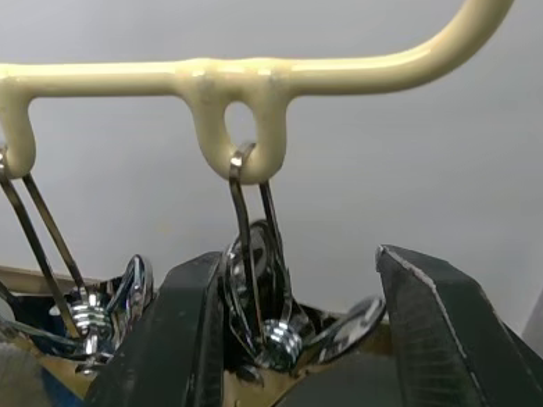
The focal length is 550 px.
From the viewpoint of this photo, the spot at <167, 364> is 69 millimetres away.
The range from the camera to the end clip located at <260, 327> is 103 millimetres.
From the lens, the spot at <168, 382> is about 66 millimetres away.
From the look of it, the spot at <286, 78> is 96 millimetres from the camera.
Between the end clip located at <260, 327> and the spot at <438, 321>, the distance is 37 millimetres.
The spot at <438, 321> lies at roughly 77 millimetres from the camera.
